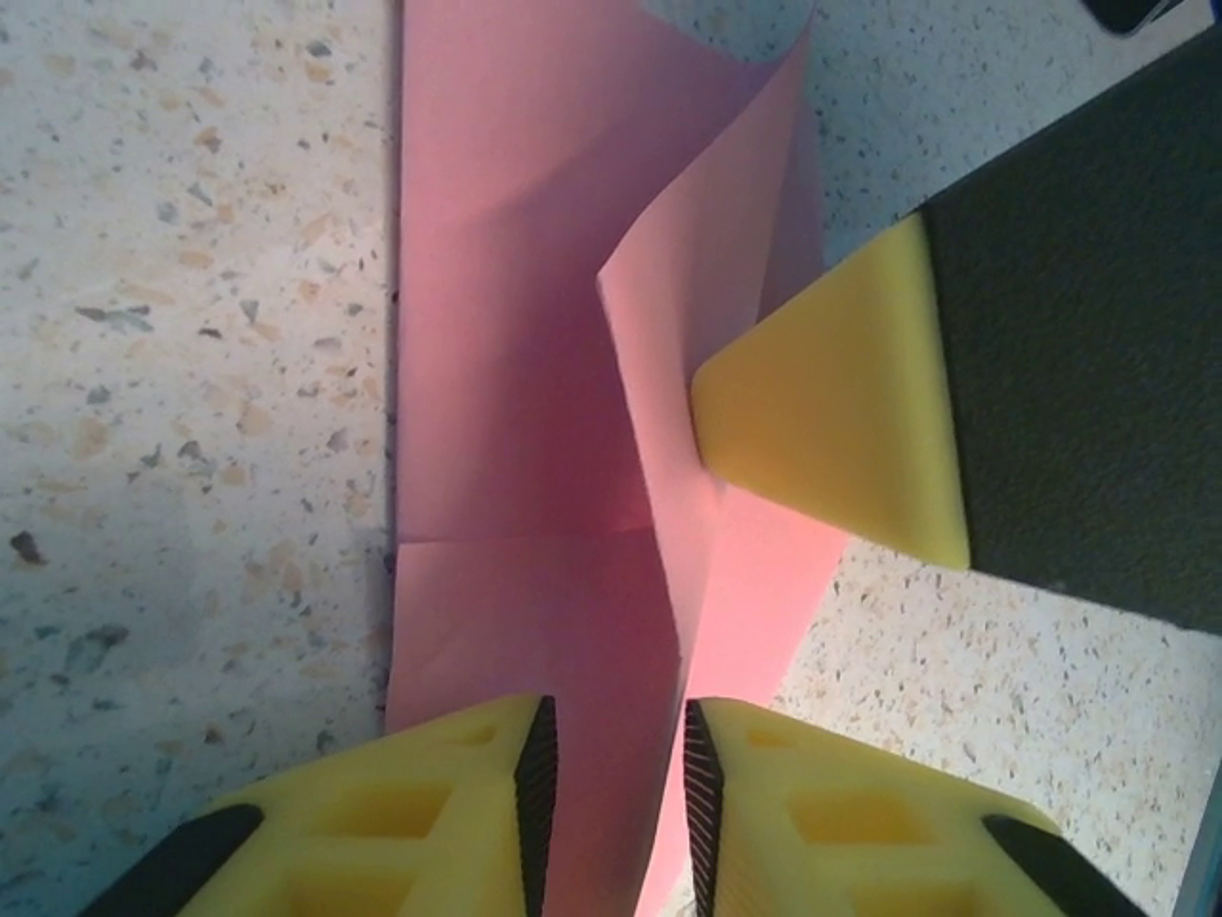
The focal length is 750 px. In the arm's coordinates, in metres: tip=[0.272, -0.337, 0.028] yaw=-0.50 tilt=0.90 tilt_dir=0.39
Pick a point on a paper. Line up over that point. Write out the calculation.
Paper: at (600, 230)
Where the gripper would land: (546, 713)
Gap right in the image ≈ 0.008 m
Gap up in the image ≈ 0.077 m
Image right, in the arm's axes = (cos(yaw), sin(yaw)) = (cos(-0.50), sin(-0.50)) = (0.878, -0.479)
Image up, in the arm's axes = (-sin(yaw), cos(yaw)) = (0.479, 0.878)
Move = gap right × image right + gap up × image up = 0.008 × (0.878, -0.479) + 0.077 × (0.479, 0.878) = (0.044, 0.064) m
New position = tip + move = (0.272, -0.337) + (0.044, 0.064) = (0.316, -0.273) m
Distance to move = √(0.044² + 0.064²) = 0.078 m
Lined up already (within 0.02 m)? 0.078 ≥ 0.02, so no
